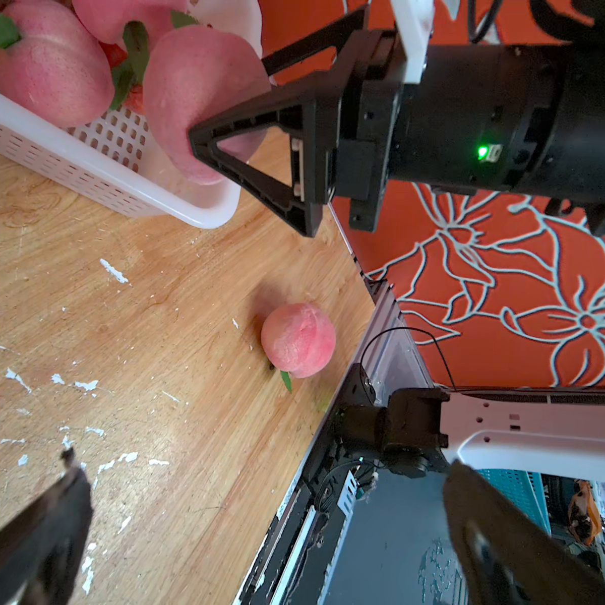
If the camera were focused on the peach near [296, 330], would switching to the leaf near [0, 28] mean focusing farther away? no
If someone denied that the peach near [296, 330] is nearer the camera than the leaf near [0, 28], would they be right or wrong? right
If the gripper drifted off the peach near [296, 330] and ended up over the leaf near [0, 28], which way did it drift, right or left? left
A speaker who always confuses left and right asks for 'the right one' of the peach near [296, 330] and the leaf near [0, 28] in this picture. Which do they actually want, the leaf near [0, 28] or the peach near [296, 330]? the leaf
